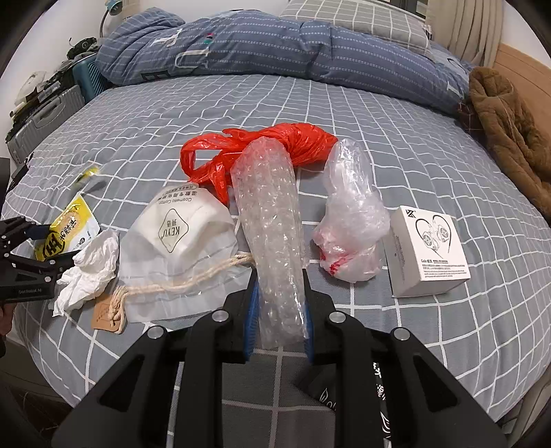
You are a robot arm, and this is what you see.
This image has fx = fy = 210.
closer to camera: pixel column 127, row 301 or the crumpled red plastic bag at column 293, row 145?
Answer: pixel column 127, row 301
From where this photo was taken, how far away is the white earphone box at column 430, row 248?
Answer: around 13.9cm
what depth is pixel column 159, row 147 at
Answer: around 26.5cm
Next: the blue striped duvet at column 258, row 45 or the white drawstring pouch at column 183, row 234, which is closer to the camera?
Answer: the white drawstring pouch
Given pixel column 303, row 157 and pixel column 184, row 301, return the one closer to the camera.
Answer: pixel column 184, row 301
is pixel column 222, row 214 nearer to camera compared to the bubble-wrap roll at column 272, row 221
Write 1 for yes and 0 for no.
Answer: 0
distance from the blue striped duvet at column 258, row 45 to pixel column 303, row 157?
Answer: around 56.8cm
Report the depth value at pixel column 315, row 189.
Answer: around 21.6cm
